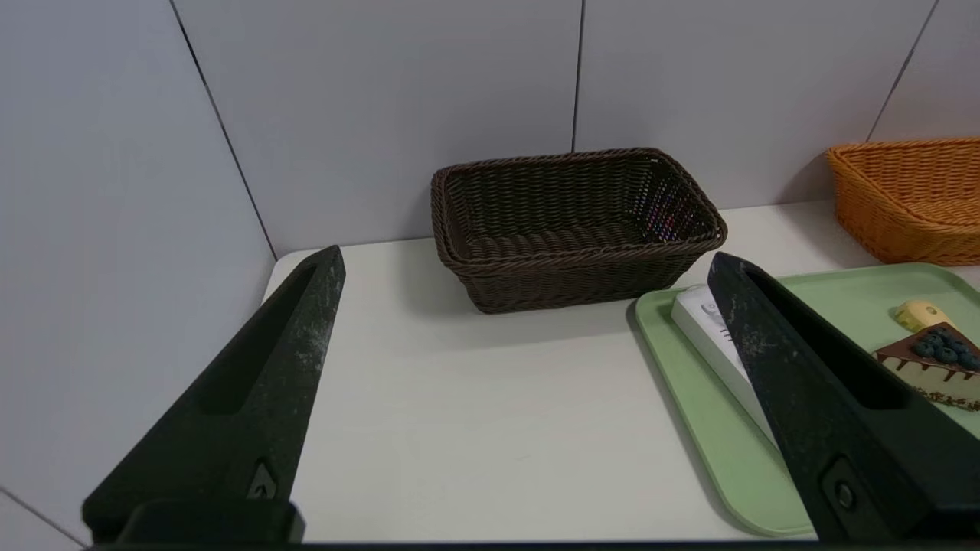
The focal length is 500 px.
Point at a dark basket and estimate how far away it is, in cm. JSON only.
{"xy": [576, 228], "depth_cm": 66.0}
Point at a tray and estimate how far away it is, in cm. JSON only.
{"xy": [855, 297], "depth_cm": 55.0}
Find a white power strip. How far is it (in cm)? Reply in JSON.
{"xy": [695, 314], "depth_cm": 49.9}
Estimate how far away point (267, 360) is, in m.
0.083
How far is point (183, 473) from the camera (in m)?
0.064
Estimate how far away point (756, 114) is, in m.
0.610
